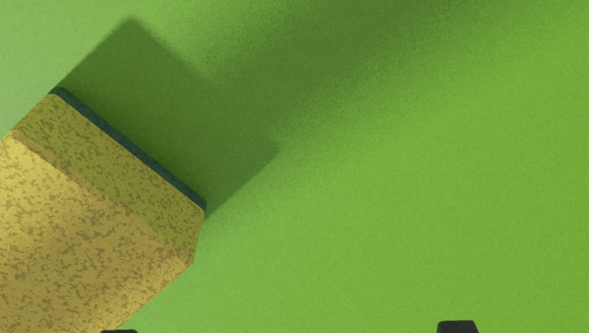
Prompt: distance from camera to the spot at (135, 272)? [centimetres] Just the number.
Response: 19.4

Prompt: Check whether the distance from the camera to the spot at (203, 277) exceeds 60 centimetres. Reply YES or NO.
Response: NO

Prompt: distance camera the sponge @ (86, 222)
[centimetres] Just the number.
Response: 18.4

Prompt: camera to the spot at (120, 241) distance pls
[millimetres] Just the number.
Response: 188

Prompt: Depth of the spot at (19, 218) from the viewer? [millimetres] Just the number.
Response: 183

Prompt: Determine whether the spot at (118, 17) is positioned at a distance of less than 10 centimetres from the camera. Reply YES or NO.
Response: NO

